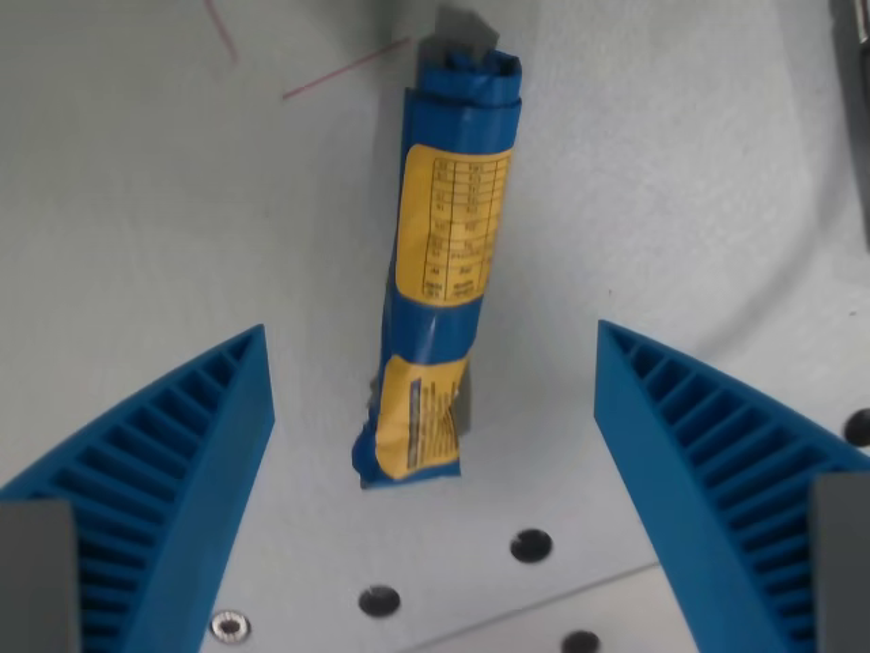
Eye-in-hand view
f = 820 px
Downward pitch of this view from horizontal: 65°
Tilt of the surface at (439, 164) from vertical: 61°
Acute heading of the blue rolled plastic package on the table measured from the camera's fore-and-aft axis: 11°
